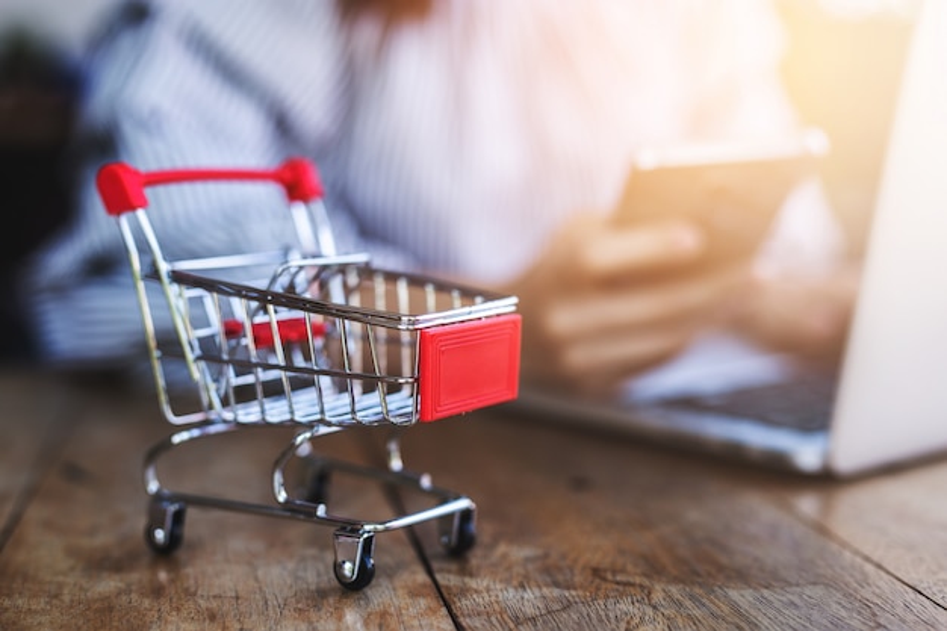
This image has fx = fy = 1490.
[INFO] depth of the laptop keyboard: 22.1 inches
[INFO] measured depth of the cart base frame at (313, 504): 16.7 inches
